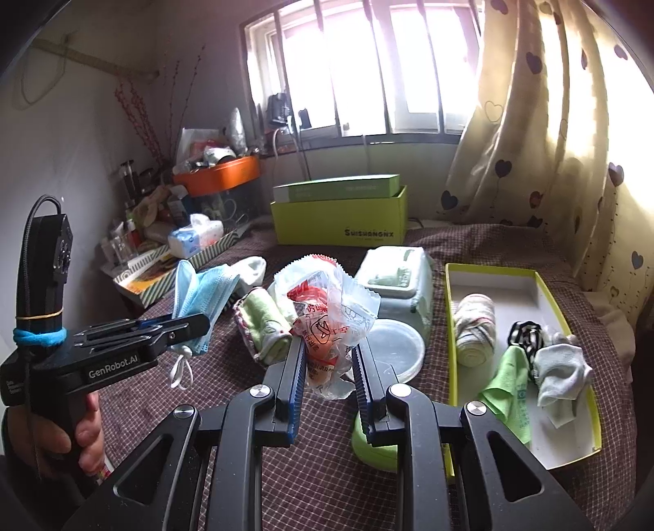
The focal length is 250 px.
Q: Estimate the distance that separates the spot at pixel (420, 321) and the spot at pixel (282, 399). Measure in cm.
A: 18.8 cm or so.
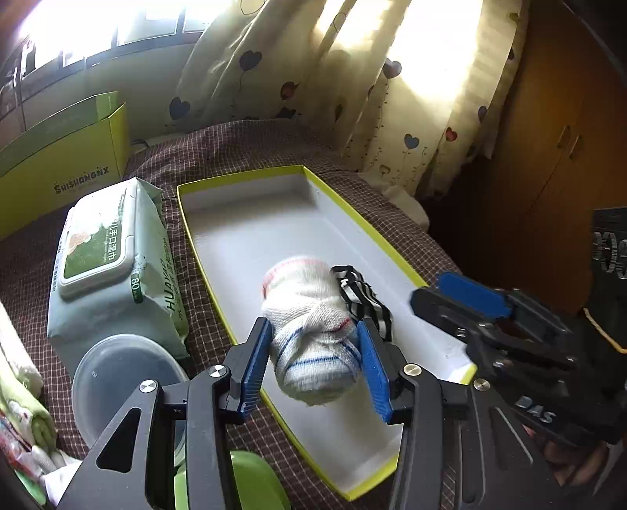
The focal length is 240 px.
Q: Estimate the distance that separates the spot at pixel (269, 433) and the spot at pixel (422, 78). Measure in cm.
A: 80.3 cm or so.
